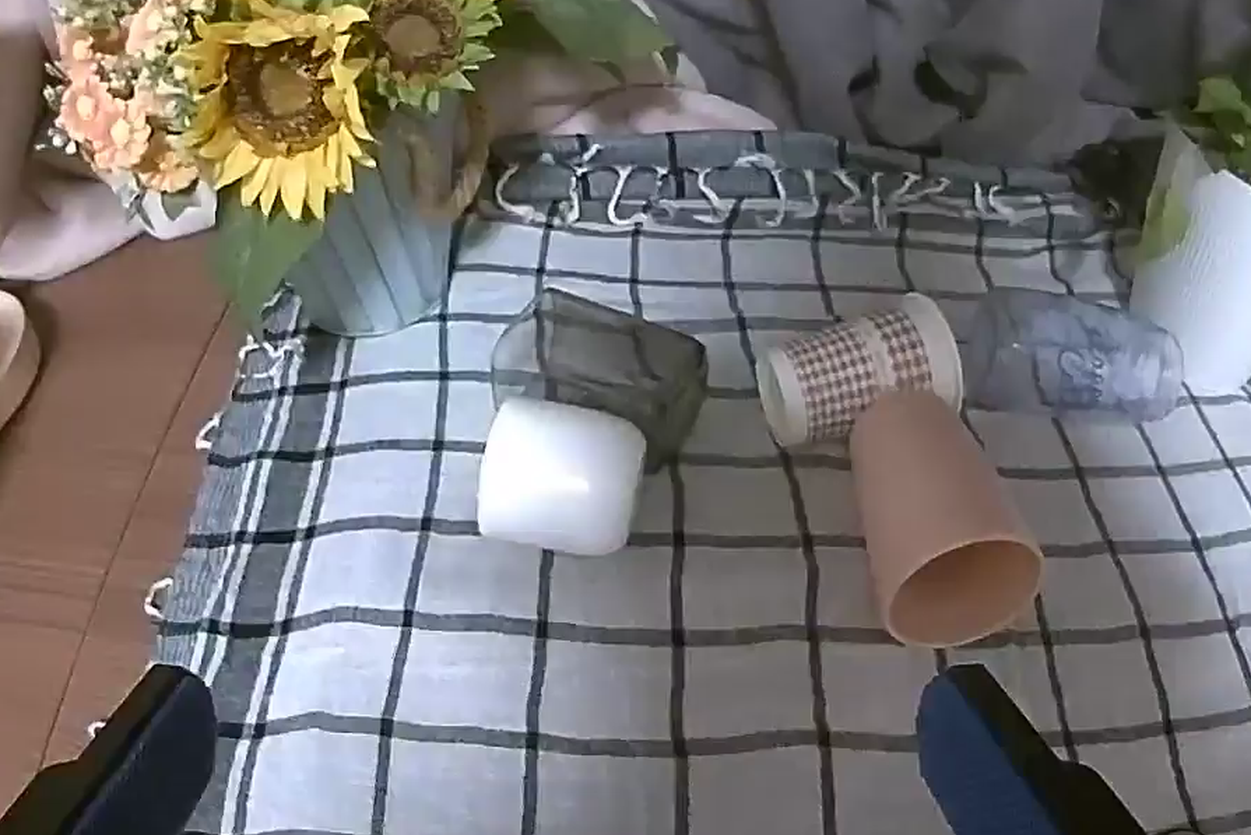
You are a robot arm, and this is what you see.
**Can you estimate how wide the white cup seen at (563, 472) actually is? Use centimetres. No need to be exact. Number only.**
7

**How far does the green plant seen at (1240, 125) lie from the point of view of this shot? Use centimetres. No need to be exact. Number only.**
34

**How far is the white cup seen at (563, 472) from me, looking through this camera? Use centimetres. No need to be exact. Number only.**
36

